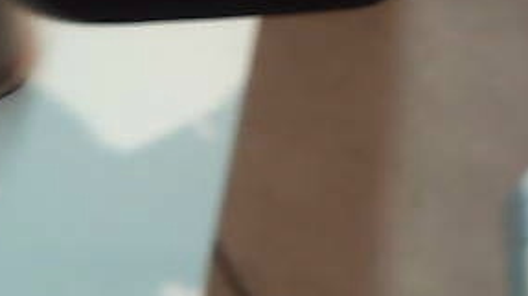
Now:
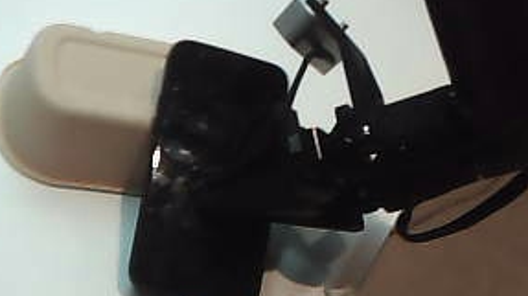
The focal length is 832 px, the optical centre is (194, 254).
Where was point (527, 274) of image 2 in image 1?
[373, 48]
